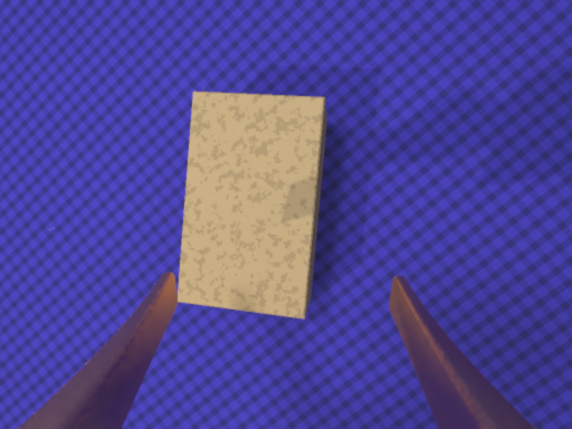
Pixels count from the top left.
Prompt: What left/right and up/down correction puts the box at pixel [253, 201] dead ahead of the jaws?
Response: That's 16 millimeters left and 12 millimeters up.

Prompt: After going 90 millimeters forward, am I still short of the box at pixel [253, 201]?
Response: No.

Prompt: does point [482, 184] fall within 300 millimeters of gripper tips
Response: Yes.

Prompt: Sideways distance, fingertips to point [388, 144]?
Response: Estimate: 63 millimeters right.

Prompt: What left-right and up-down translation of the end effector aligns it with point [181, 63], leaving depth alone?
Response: Just 69 millimeters left and 79 millimeters up.

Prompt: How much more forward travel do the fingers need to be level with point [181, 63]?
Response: Looks like 143 millimeters.

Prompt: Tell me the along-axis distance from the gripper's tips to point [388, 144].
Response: Still 106 millimeters.

